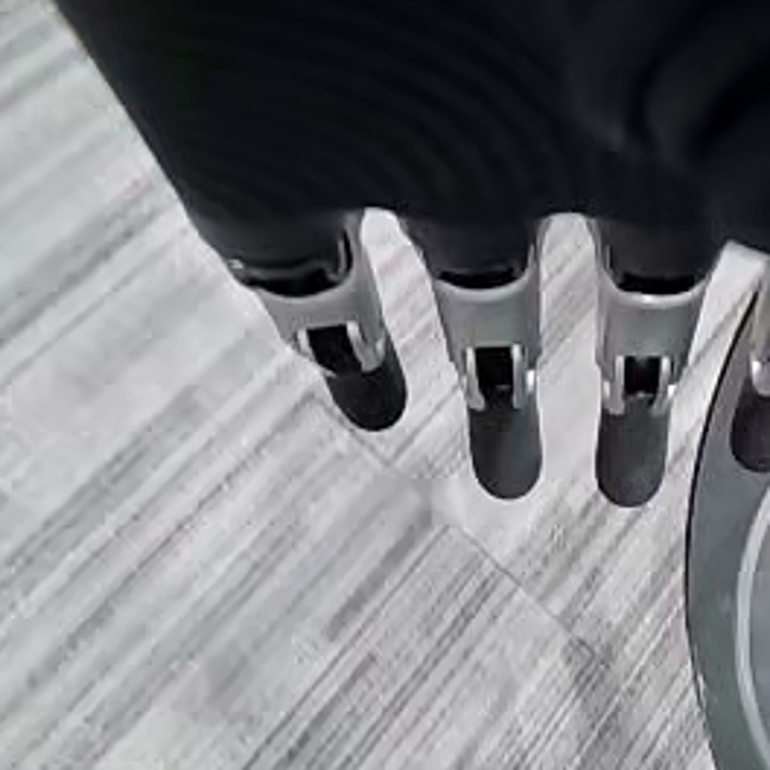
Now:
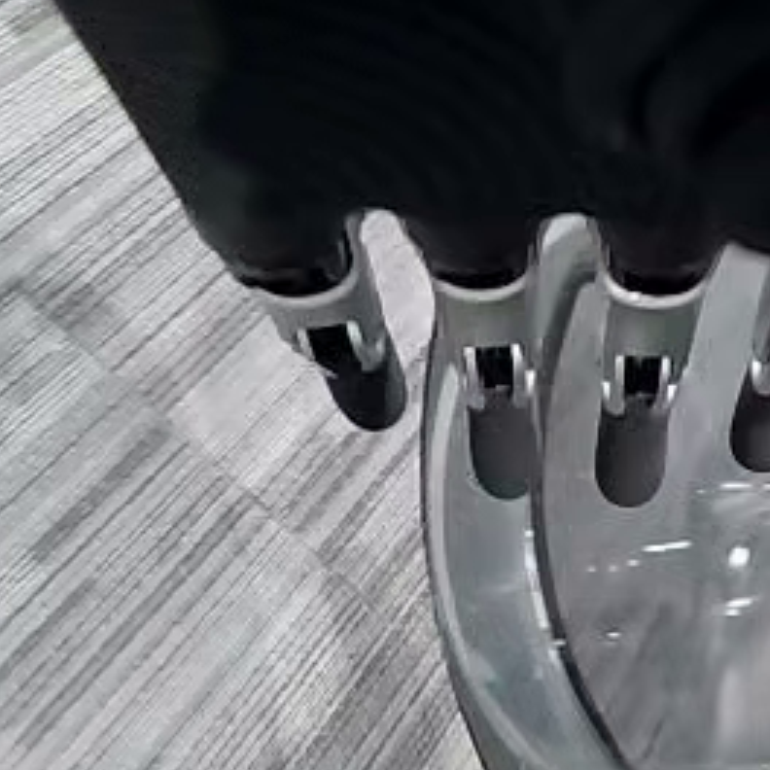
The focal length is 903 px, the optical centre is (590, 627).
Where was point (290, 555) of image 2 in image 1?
[535, 622]
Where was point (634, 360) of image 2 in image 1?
on the gripper
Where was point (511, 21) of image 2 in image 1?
on the gripper
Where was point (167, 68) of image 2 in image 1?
on the gripper
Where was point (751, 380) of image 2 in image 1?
on the gripper
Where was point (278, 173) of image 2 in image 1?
on the gripper
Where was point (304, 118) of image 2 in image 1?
on the gripper
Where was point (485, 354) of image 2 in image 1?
on the gripper
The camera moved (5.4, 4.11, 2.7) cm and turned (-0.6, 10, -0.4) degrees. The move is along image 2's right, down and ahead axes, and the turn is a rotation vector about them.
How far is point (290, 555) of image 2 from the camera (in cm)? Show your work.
Same point in image 1: (535, 622)
Lens distortion: small
Without the rotation = (535, 622) rotated by (0.6, -10, 0.4) degrees = (374, 611)
Shift in x = 374 − 290 = 84 px
Pixels from centre = 374 − 590 = -216 px
Depth = (focal length × move right − pixels from centre × move ahead) ÷ shift = (903 × 5.4 − (-216) × 2.7) ÷ 84 = (4876.2 − (-583.2)) ÷ 84 = 5459.4 ÷ 84 = 65.0 cm
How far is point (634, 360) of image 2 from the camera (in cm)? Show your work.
Same point in image 1: it moves with the camera, so can't triangulate
Estimated depth ≈ 15.3 cm
